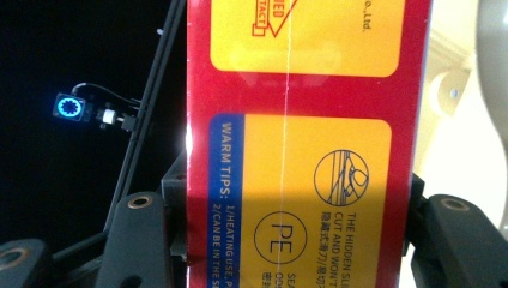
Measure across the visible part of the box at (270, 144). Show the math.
Real size: about 5.9 cm
Edges: (187, 144), (413, 144)
Size in the image = 413 - 187 = 226 px
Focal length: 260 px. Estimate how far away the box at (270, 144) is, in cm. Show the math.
Distance = focal length * real size / size in the image = 260 * 5.9 / 226 = 6.8 cm
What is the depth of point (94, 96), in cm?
82.5
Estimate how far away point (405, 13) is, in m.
0.061
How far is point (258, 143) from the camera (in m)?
0.067
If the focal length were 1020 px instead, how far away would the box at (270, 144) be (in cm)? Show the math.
Distance = focal length * real size / size in the image = 1020 * 5.9 / 226 = 26.6 cm
